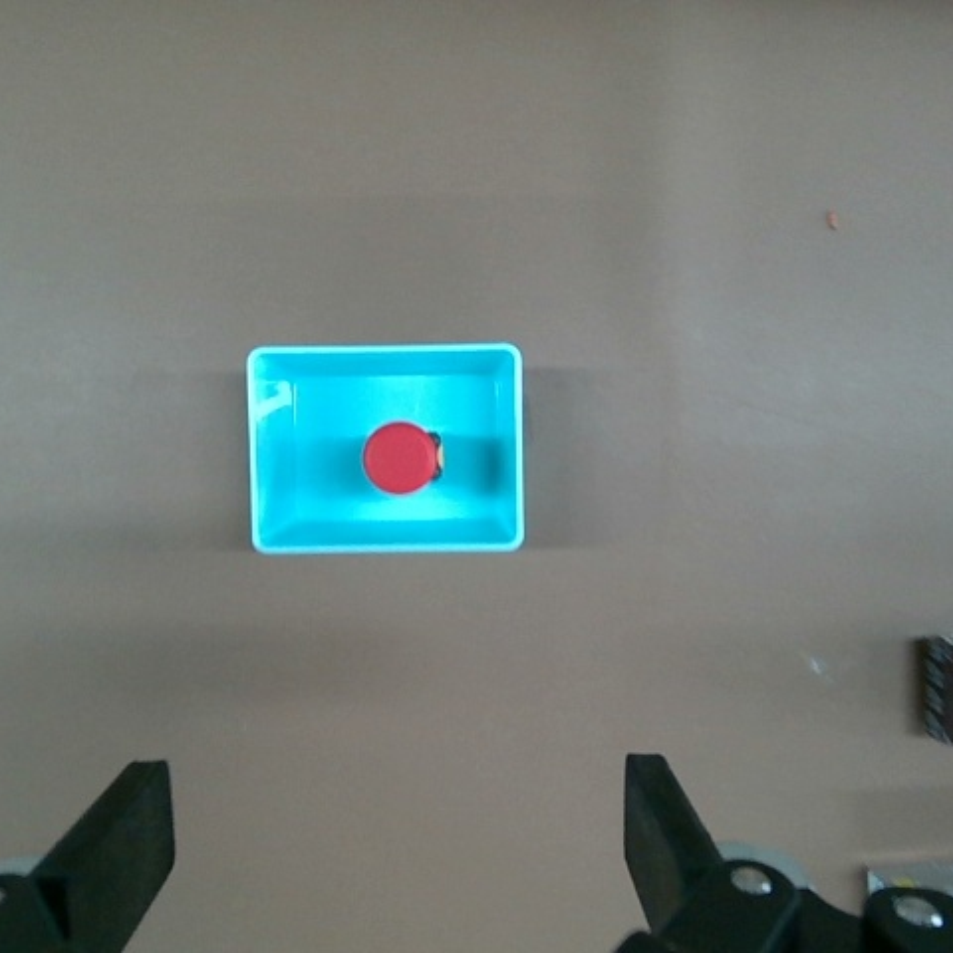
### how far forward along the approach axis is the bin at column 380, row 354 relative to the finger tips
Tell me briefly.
Approx. 0.282m.

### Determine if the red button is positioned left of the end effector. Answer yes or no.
yes

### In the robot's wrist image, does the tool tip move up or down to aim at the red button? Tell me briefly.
Shift up, then it points at the red button.

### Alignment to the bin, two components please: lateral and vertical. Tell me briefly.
Slide 0.030m left and 0.112m up.

